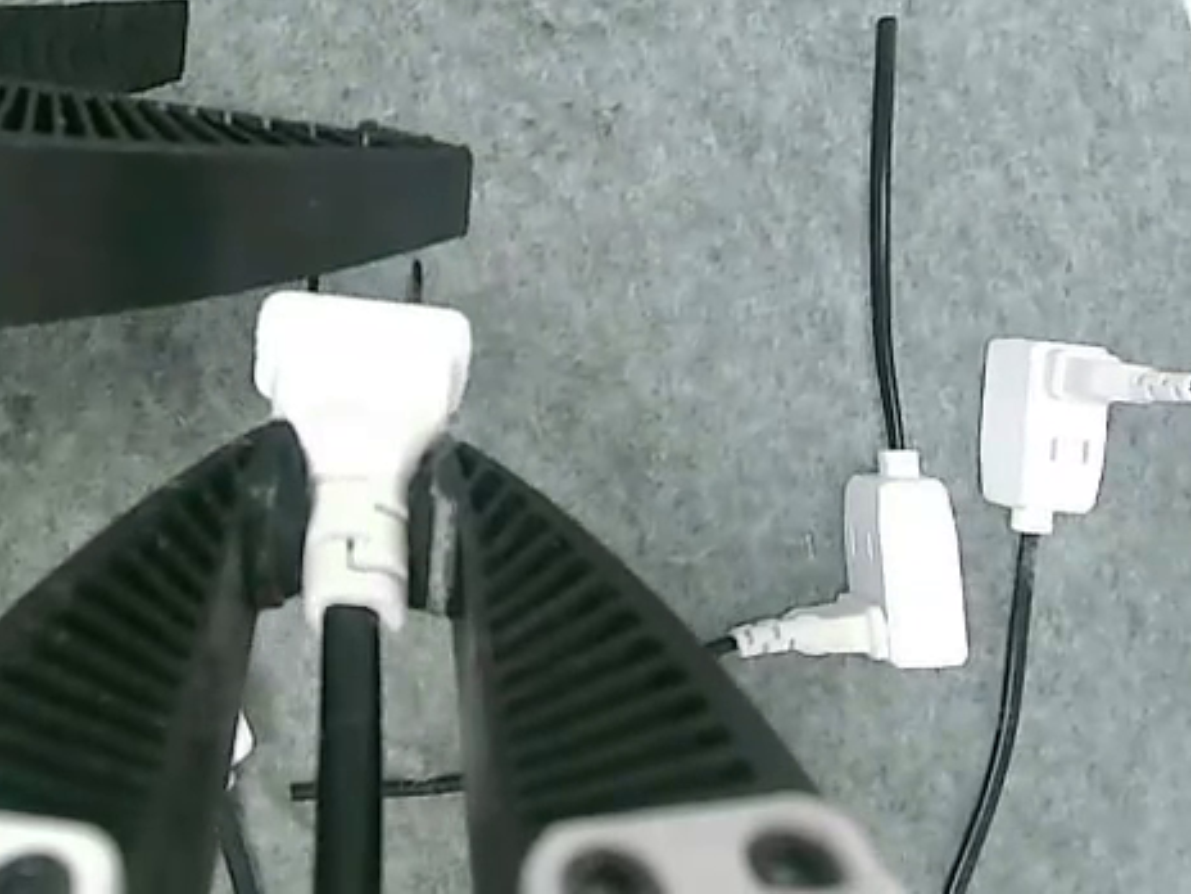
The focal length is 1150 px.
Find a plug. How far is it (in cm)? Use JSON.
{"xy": [365, 373], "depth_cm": 13.6}
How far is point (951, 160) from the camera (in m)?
0.35
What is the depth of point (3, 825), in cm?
7.3
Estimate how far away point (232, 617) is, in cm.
10.9
